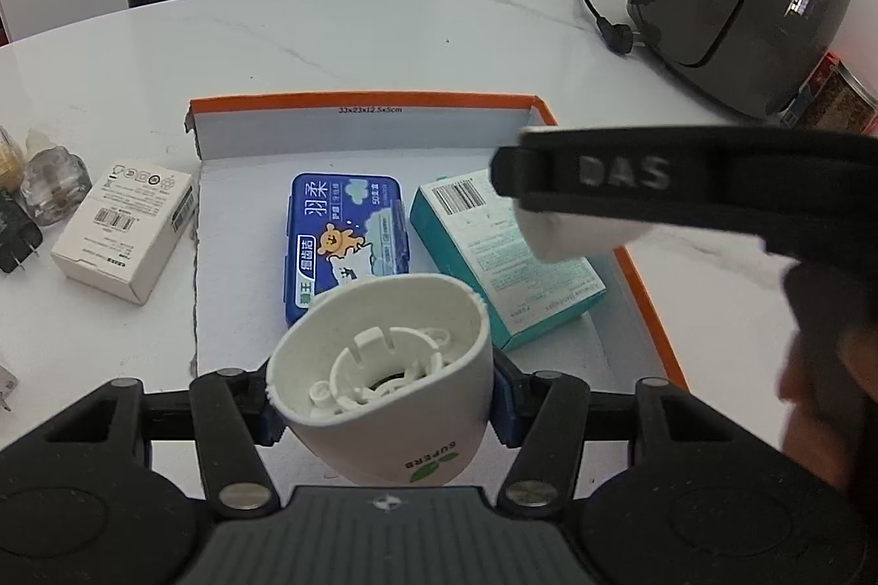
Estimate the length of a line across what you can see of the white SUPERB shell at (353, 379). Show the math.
True span: about 5.1 cm
Endpoints: (266, 379), (493, 379)
Apparent span = 493 - 266 = 227 px
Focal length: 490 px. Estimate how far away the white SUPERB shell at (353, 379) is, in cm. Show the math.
Depth = focal length * true span / apparent span = 490 * 5.1 / 227 = 11.0 cm
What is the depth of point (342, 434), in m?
0.10
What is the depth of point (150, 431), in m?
0.09
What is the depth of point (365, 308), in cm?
12.2
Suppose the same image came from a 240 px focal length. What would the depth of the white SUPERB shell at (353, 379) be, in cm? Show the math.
Depth = focal length * true span / apparent span = 240 * 5.1 / 227 = 5.4 cm
